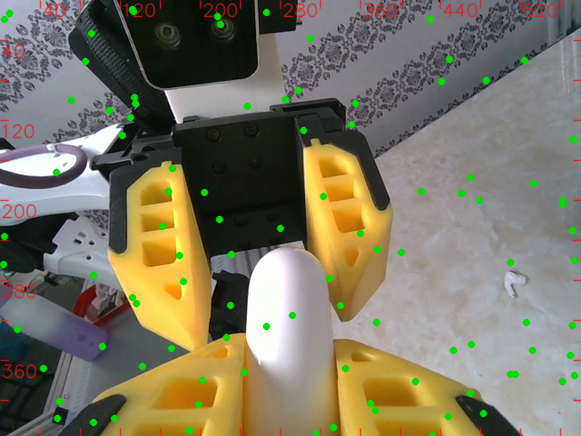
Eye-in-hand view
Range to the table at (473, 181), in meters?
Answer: It's 0.558 m away.
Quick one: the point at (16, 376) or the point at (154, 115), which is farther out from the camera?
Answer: I think the point at (16, 376).
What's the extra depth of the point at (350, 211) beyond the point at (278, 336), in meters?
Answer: The point at (350, 211) sits 0.045 m further back.
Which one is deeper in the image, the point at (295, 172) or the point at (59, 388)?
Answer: The point at (59, 388) is the more distant one.
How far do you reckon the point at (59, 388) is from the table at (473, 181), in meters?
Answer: Around 0.930 m.
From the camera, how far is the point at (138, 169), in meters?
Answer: Roughly 0.132 m from the viewpoint.
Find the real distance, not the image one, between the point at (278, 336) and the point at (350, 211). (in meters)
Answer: Roughly 0.058 m.
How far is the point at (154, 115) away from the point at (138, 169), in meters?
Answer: It comes to 0.100 m.
